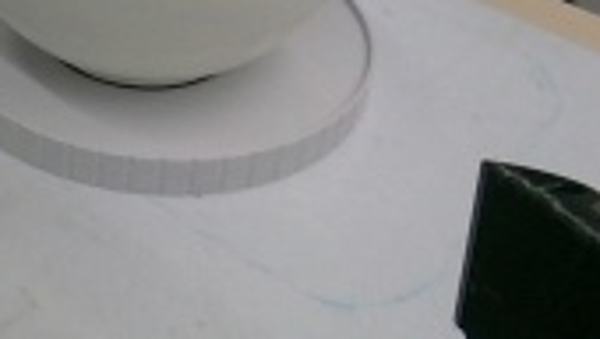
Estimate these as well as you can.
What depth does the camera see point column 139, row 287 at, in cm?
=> 21.9 cm
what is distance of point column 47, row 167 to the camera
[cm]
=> 24.5 cm
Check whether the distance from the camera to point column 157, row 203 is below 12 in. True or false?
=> true
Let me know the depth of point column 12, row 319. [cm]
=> 20.1 cm
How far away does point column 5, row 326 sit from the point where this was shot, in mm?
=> 198 mm
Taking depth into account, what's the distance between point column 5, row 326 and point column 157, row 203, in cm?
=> 6.7 cm
